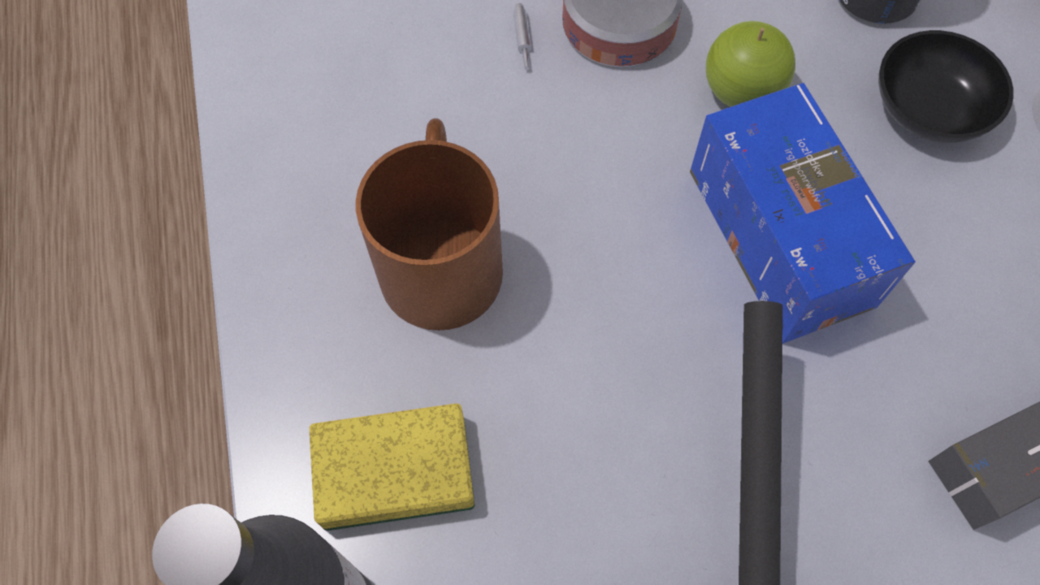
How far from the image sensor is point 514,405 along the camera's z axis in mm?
584

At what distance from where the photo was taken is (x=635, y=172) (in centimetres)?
65.2

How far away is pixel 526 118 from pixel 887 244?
10.21 inches

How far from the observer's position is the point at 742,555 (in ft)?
1.651

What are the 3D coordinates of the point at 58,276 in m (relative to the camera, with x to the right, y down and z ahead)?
(-0.748, -0.026, 1.534)

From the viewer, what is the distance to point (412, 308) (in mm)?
578

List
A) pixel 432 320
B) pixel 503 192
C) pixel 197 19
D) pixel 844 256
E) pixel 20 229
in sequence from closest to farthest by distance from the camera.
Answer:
1. pixel 844 256
2. pixel 432 320
3. pixel 503 192
4. pixel 197 19
5. pixel 20 229

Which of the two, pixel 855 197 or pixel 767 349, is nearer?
pixel 767 349

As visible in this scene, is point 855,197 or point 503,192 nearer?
point 855,197

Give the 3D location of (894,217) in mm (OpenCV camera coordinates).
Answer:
(252, -50, 636)

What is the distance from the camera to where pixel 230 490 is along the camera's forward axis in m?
1.388

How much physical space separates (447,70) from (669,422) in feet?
0.990

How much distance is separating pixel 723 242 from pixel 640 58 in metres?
0.151

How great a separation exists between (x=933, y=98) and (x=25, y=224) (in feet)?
4.706

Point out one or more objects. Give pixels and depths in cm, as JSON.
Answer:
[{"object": "box", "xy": [797, 211], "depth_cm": 56.0}, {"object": "mug", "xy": [432, 222], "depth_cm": 63.2}]

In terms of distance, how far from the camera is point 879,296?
23.06 inches

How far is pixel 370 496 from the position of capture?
534 millimetres

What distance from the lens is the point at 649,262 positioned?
62.4 cm
